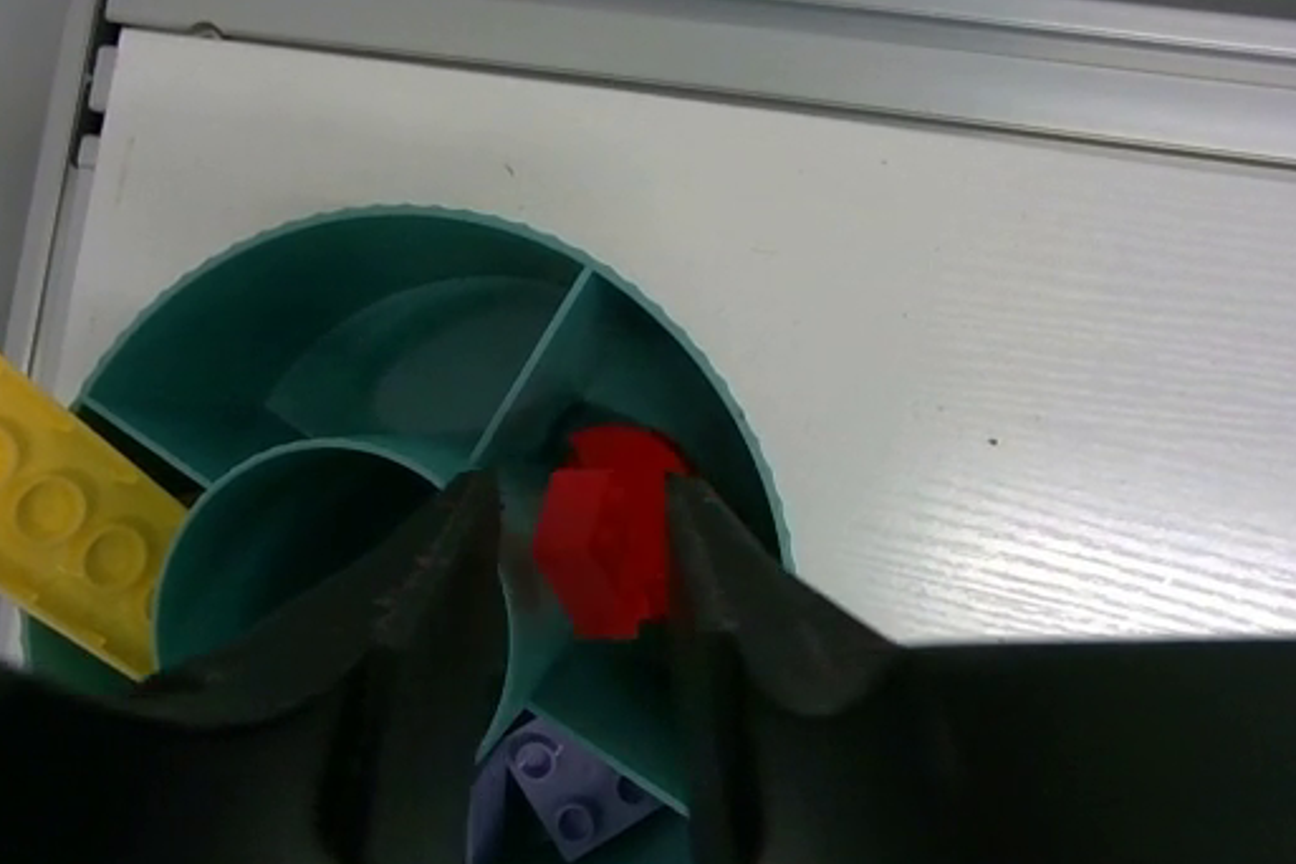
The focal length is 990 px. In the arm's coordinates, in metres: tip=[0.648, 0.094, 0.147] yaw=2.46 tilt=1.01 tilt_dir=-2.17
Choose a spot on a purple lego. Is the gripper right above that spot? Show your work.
Purple lego: pixel (564, 781)
Spot straight below the gripper: (578, 495)
Gap right in the image ≈ -0.016 m
Gap up in the image ≈ -0.062 m
Image right, in the arm's axes = (cos(yaw), sin(yaw)) = (cos(2.46), sin(2.46)) = (-0.777, 0.630)
Image up, in the arm's axes = (-sin(yaw), cos(yaw)) = (-0.630, -0.777)
Move = gap right × image right + gap up × image up = -0.016 × (-0.777, 0.630) + (-0.062) × (-0.630, -0.777) = (0.051, 0.038) m
Target = tip + move = (0.648, 0.094) + (0.051, 0.038) = (0.699, 0.132) m
Distance to move = √(0.051² + 0.038²) = 0.064 m
Lined up (within 0.02 m)? 0.064 ≥ 0.02, so no
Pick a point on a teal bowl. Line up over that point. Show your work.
Teal bowl: pixel (362, 233)
Spot straight below the gripper: (578, 495)
Gap right in the image ≈ -0.049 m
Gap up in the image ≈ 0.053 m
Image right, in the arm's axes = (cos(yaw), sin(yaw)) = (cos(2.46), sin(2.46)) = (-0.777, 0.630)
Image up, in the arm's axes = (-sin(yaw), cos(yaw)) = (-0.630, -0.777)
Move = gap right × image right + gap up × image up = -0.049 × (-0.777, 0.630) + 0.053 × (-0.630, -0.777) = (0.005, -0.072) m
Target = tip + move = (0.648, 0.094) + (0.005, -0.072) = (0.653, 0.022) m
Distance to move = √(0.005² + (-0.072)²) = 0.072 m
Lined up before moving (within 0.02 m)? 0.072 ≥ 0.02, so no
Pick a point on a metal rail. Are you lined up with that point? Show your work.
Metal rail: pixel (766, 18)
Spot straight below the gripper: (578, 495)
Gap right in the image ≈ 0.035 m
Gap up in the image ≈ 0.139 m
Image right, in the arm's axes = (cos(yaw), sin(yaw)) = (cos(2.46), sin(2.46)) = (-0.777, 0.630)
Image up, in the arm's axes = (-sin(yaw), cos(yaw)) = (-0.630, -0.777)
Move = gap right × image right + gap up × image up = 0.035 × (-0.777, 0.630) + 0.139 × (-0.630, -0.777) = (-0.115, -0.086) m
Target = tip + move = (0.648, 0.094) + (-0.115, -0.086) = (0.533, 0.008) m
Distance to move = √((-0.115)² + (-0.086)²) = 0.144 m
Lined up (within 0.02 m)? 0.144 ≥ 0.02, so no
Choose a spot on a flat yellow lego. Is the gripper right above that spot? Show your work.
Flat yellow lego: pixel (8, 498)
Spot straight below the gripper: (578, 495)
Gap right in the image ≈ -0.107 m
Gap up in the image ≈ 0.001 m
Image right, in the arm's axes = (cos(yaw), sin(yaw)) = (cos(2.46), sin(2.46)) = (-0.777, 0.630)
Image up, in the arm's axes = (-sin(yaw), cos(yaw)) = (-0.630, -0.777)
Move = gap right × image right + gap up × image up = -0.107 × (-0.777, 0.630) + 0.001 × (-0.630, -0.777) = (0.083, -0.068) m
Target = tip + move = (0.648, 0.094) + (0.083, -0.068) = (0.731, 0.026) m
Distance to move = √(0.083² + (-0.068)²) = 0.107 m
Lined up (within 0.02 m)? 0.107 ≥ 0.02, so no
